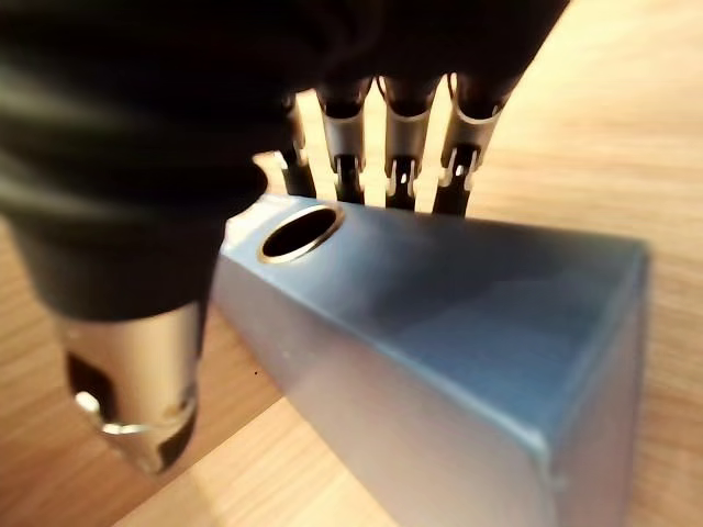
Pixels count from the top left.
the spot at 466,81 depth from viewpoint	4.4 in
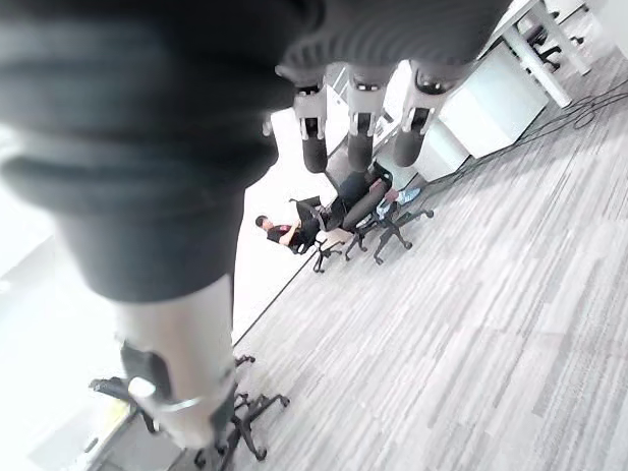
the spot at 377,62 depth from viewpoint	3.4 in
